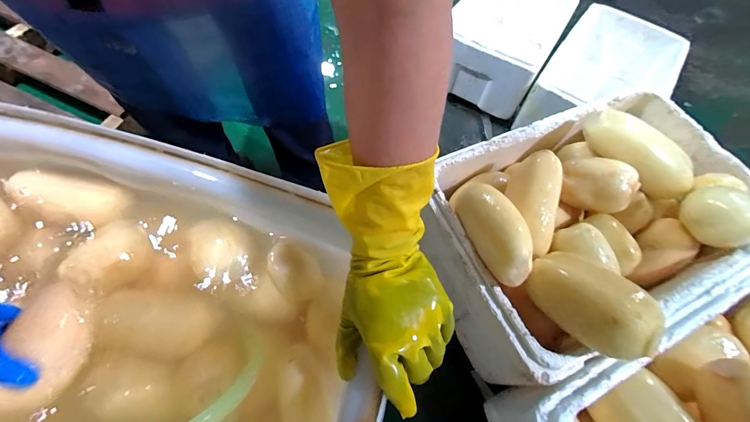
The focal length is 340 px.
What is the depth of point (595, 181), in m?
0.453
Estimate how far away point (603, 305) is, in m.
0.325
